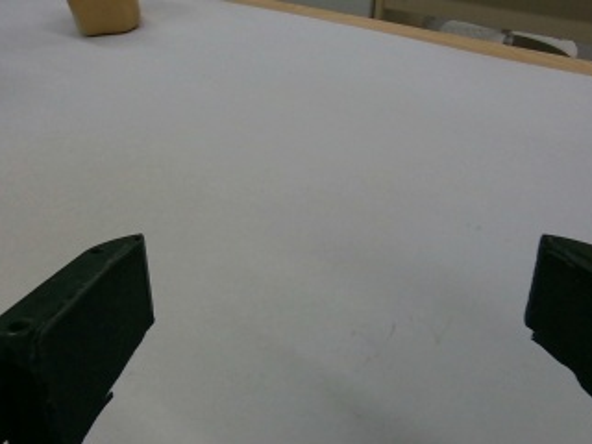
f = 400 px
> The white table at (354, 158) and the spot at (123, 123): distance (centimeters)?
16.9
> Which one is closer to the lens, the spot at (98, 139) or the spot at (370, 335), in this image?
spot at (370, 335)
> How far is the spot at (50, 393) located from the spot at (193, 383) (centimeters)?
9.7
